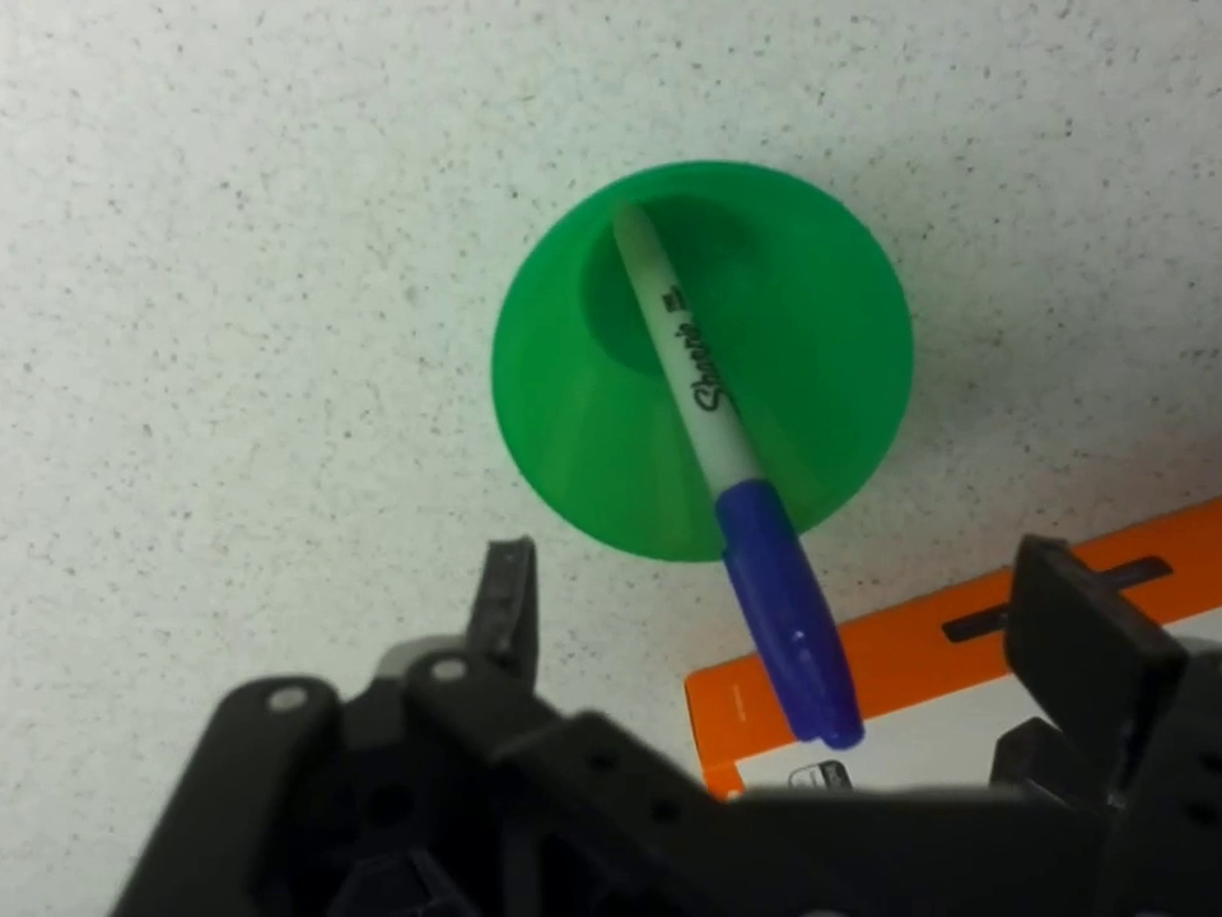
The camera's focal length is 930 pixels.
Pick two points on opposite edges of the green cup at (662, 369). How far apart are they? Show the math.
Actual span ≈ 8.5 cm
Edges: (497, 421), (902, 296)
Span in pixels = sqrt((902 - 497)^2 + (421 - 296)^2) = 424 px
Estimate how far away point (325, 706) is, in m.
0.109
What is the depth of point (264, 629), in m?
0.290
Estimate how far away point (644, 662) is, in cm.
29.3
